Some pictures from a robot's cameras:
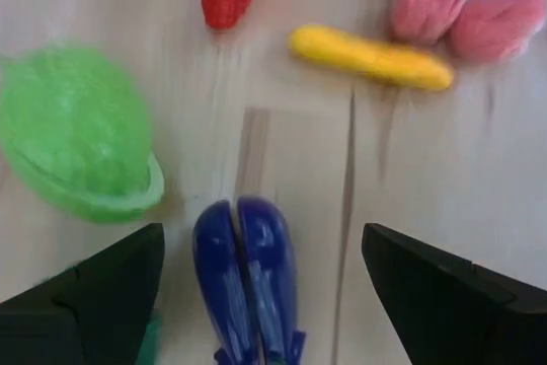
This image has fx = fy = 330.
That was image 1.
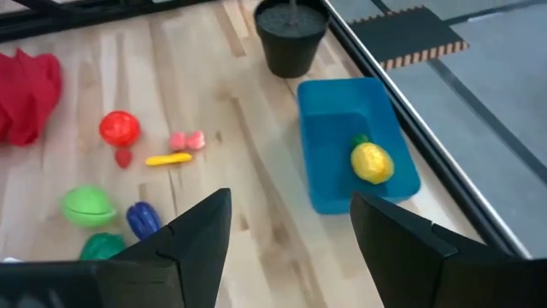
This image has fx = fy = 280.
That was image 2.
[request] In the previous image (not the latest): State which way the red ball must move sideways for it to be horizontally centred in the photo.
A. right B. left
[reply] B
